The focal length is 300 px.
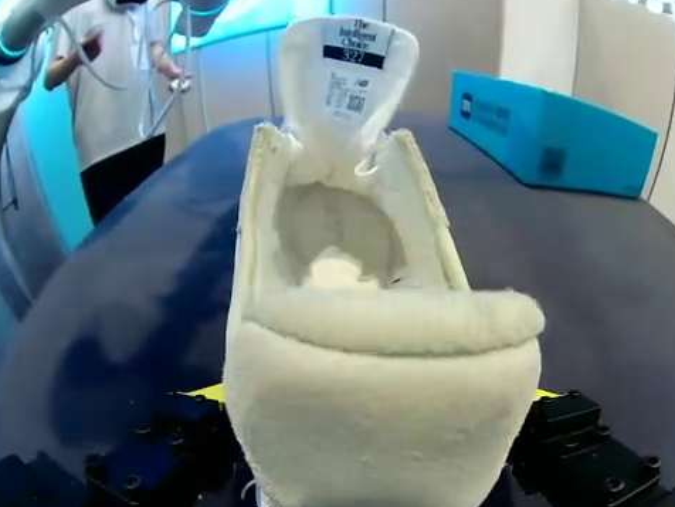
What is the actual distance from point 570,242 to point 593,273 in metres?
0.051

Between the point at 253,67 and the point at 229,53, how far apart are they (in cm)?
19.4

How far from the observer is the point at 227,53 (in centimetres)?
146.8

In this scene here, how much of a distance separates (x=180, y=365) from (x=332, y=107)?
17.9 cm

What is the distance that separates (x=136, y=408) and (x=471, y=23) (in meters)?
1.893

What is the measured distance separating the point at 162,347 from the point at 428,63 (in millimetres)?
1837

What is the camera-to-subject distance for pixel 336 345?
0.042 metres

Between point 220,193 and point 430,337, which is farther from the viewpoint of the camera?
point 220,193

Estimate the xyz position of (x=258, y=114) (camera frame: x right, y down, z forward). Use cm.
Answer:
(-53.7, -91.4, 178.1)

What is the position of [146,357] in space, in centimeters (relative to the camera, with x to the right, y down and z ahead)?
(-13.4, 6.7, 16.7)

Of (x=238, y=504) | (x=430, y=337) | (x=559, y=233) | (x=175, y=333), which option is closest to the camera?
(x=430, y=337)

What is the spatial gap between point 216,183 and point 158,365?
304 mm

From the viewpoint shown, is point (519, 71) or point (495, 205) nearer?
point (495, 205)

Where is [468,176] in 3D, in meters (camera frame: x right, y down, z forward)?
(0.176, -0.107, 0.371)

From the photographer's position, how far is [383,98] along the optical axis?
0.457 feet

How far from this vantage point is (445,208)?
0.979 feet

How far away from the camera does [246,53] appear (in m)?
1.500

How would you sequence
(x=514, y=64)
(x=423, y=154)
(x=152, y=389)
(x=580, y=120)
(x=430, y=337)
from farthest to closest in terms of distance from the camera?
(x=514, y=64)
(x=423, y=154)
(x=580, y=120)
(x=152, y=389)
(x=430, y=337)

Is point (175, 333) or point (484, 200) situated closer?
point (175, 333)

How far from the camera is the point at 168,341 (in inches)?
7.01

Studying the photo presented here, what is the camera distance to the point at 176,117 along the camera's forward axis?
1626mm

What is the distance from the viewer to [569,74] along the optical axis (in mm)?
1273

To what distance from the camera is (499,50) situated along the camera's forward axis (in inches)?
45.65
